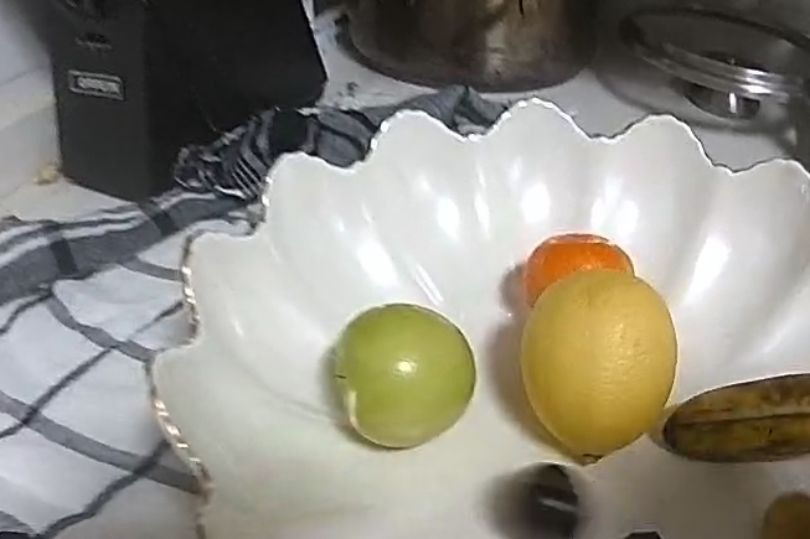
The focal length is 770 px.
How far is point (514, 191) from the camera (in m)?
0.327
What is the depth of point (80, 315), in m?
0.342
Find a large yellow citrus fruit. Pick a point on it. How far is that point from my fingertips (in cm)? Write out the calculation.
Where the fingertips would meet: at (325, 530), depth ≈ 13.1 cm
Large yellow citrus fruit: at (599, 348), depth ≈ 23.1 cm
Ahead = object depth - fingertip depth = 23.1 - 13.1 = 10.0 cm
Right of the fingertips ≈ 8.7 cm
Down from the fingertips ≈ -2.9 cm
Total distance = √(ahead² + right² + down²) = √(10.0² + 8.7² + (-2.9)²) = 13.6 cm
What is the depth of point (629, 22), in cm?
48.4
